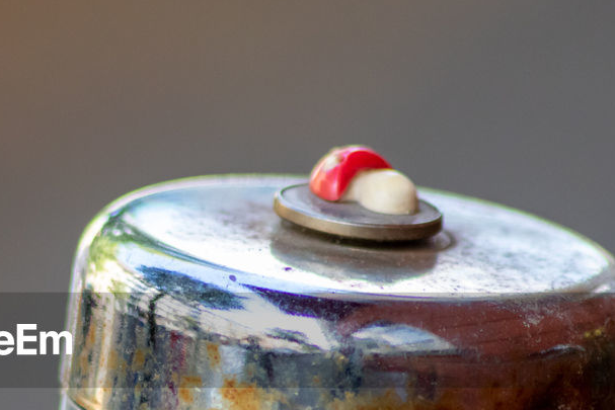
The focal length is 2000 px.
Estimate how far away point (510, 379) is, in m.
0.202
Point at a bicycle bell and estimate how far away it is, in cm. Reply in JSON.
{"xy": [350, 375], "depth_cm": 20.0}
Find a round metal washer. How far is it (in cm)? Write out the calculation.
Location: (355, 218)
Endpoints: (275, 205), (440, 230)
Size in pixels = √((440 − 275)² + (230 − 205)²) = 167 px
Real size ≈ 1.8 cm
Depth = focal length × real size ÷ size in pixels = 2000 × 1.8 ÷ 167 = 21.6 cm
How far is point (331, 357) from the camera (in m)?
0.199
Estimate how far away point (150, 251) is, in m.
0.214
